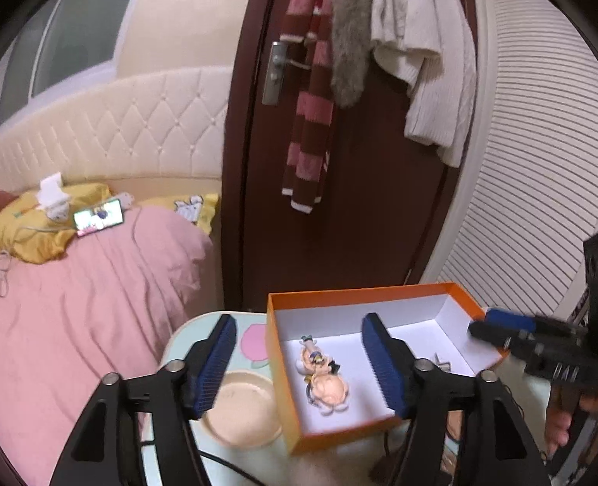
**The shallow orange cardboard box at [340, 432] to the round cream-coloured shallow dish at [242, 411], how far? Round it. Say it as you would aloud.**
Eleven centimetres

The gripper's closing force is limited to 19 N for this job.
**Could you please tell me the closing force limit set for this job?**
19 N

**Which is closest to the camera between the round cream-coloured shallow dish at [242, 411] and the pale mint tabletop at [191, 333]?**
The round cream-coloured shallow dish

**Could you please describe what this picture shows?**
A gripper reaches over a pale table holding an orange-edged box with a small tan figurine inside and a round cream dish beside it, with a pink-covered bed and a dark brown door hung with scarves and clothing behind.

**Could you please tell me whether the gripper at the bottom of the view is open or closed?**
It is open.

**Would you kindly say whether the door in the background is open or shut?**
It is shut.

